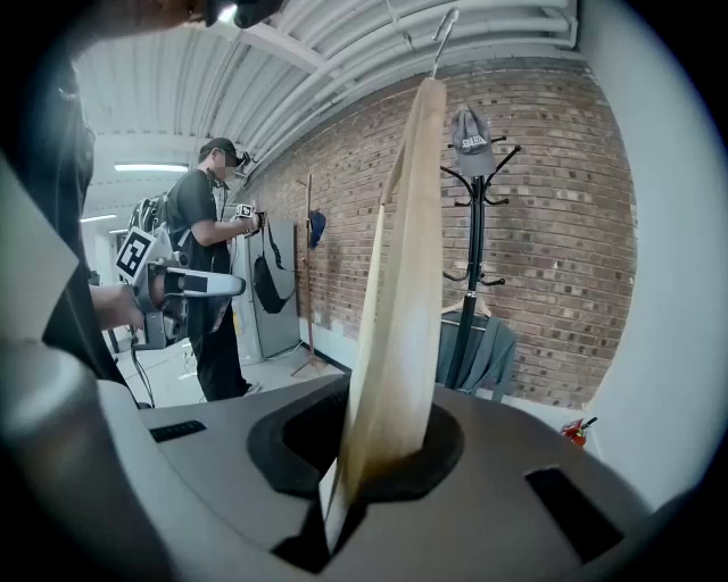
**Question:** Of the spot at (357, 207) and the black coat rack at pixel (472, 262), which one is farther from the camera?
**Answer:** I'd go with the spot at (357, 207).

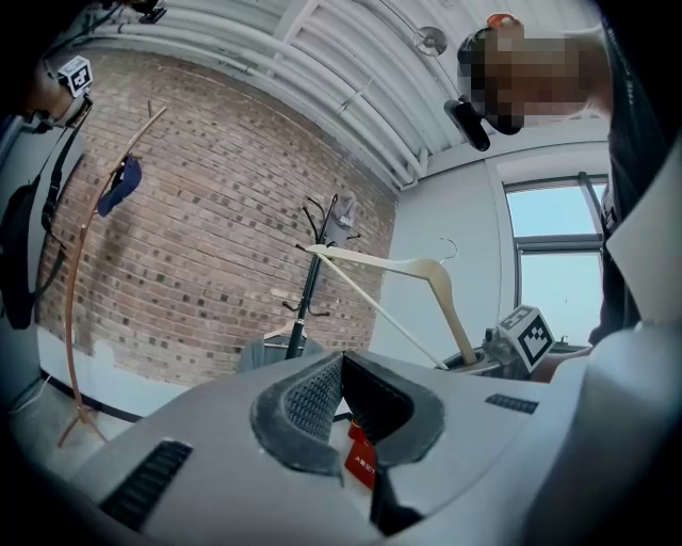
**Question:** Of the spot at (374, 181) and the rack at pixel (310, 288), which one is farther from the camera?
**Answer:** I'd go with the spot at (374, 181).

